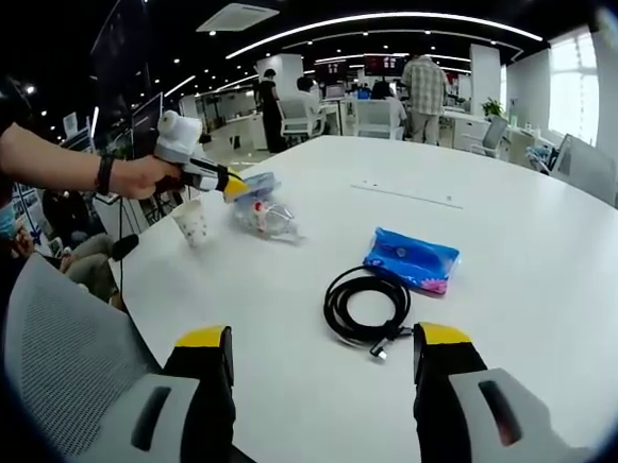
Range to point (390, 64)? 228.1 centimetres.
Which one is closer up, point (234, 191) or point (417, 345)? Point (417, 345).
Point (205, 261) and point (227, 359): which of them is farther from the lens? Point (205, 261).
